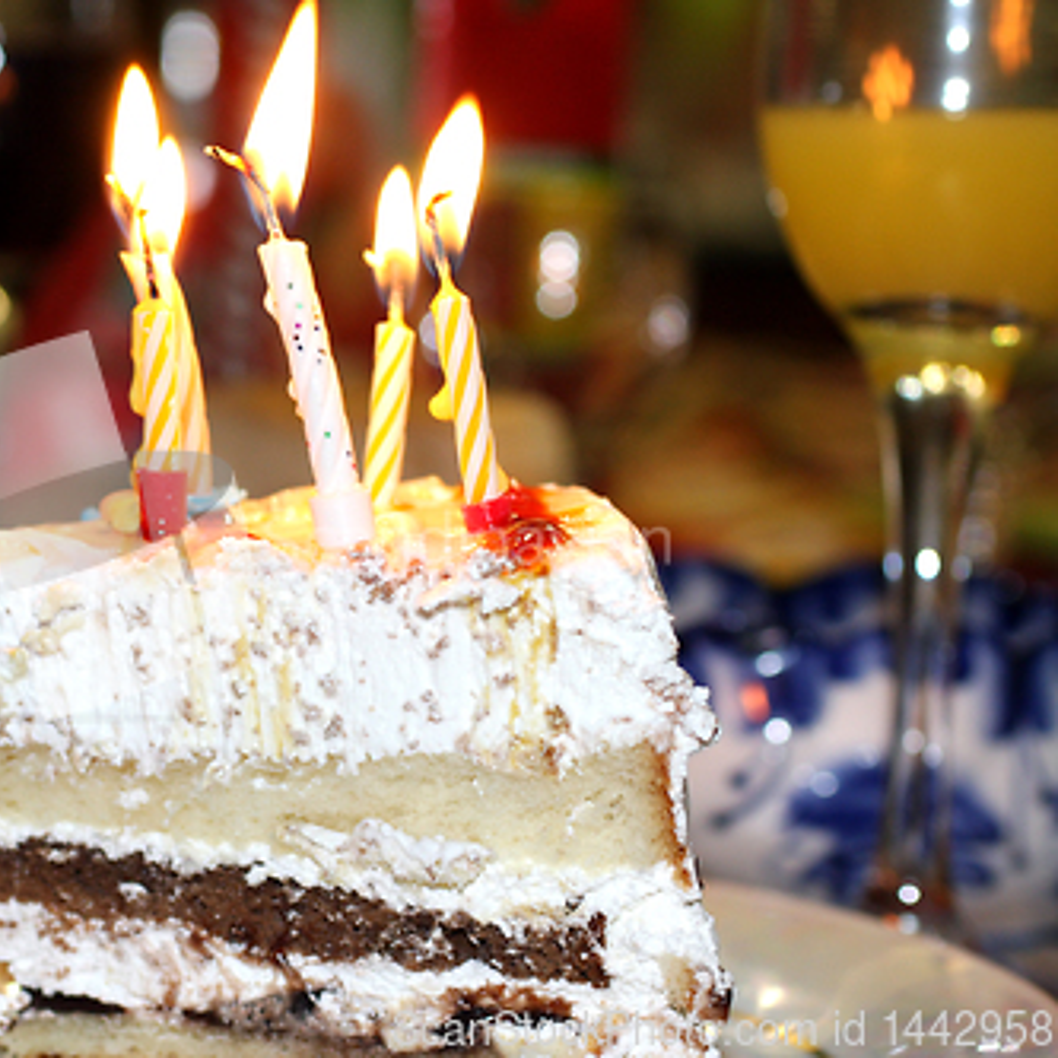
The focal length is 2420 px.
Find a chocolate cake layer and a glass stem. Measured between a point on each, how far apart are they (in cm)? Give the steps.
Chocolate cake layer: at (284, 916), depth ≈ 32.0 cm
Glass stem: at (926, 640), depth ≈ 39.2 cm
Difference across the image ≈ 11.0 cm
Depth difference = 39.2 - 32.0 = 7.2 cm
Distance = sqrt(difference across the image^2 + depth difference^2) = sqrt(11.0^2 + 7.2^2) = 13.1 cm
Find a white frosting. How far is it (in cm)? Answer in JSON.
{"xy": [297, 643], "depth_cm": 31.2}
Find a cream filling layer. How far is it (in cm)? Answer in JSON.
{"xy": [354, 824], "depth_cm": 31.6}
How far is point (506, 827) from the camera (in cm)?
31.3
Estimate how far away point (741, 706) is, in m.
0.405
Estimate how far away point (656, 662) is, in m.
0.303
